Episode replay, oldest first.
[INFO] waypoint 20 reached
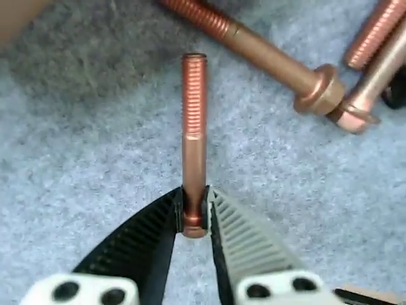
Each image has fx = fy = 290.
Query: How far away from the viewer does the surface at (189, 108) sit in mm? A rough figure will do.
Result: 104
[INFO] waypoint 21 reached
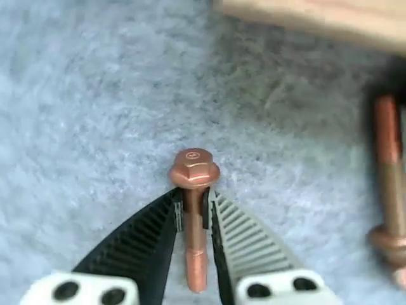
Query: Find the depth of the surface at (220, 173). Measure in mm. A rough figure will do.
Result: 110
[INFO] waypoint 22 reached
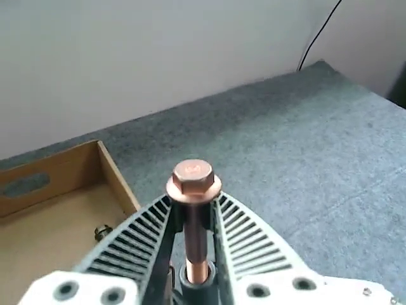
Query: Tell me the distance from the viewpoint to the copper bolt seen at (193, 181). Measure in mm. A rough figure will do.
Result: 108
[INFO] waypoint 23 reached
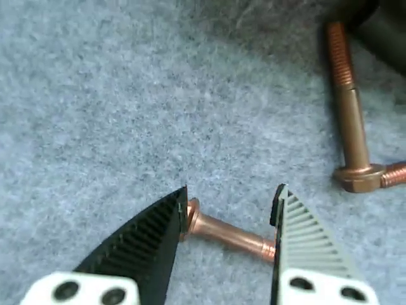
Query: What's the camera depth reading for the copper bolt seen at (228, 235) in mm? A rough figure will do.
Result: 127
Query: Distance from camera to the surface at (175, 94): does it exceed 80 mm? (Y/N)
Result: Y
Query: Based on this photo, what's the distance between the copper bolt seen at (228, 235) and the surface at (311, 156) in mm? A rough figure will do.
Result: 51
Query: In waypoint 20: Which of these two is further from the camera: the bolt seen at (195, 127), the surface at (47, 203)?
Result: surface at (47, 203)
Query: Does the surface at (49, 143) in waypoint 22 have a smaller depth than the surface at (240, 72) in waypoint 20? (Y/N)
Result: N
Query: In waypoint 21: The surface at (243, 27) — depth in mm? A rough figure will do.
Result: 89
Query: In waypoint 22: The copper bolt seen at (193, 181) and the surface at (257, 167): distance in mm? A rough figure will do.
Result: 315
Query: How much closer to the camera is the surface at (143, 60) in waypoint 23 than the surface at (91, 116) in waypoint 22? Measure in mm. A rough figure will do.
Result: 329
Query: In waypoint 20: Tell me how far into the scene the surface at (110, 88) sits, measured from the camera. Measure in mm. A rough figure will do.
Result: 108
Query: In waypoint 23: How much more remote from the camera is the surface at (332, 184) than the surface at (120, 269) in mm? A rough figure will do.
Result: 53
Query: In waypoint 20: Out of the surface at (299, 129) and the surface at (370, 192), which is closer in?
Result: surface at (299, 129)
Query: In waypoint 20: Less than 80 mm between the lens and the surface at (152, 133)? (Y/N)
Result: N
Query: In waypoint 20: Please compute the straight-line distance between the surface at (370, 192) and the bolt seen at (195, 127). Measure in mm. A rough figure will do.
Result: 96
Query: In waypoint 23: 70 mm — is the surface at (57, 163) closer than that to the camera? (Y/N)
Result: N
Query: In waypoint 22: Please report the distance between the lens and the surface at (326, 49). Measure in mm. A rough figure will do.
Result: 636
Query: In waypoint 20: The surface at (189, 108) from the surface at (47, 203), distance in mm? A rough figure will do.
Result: 86
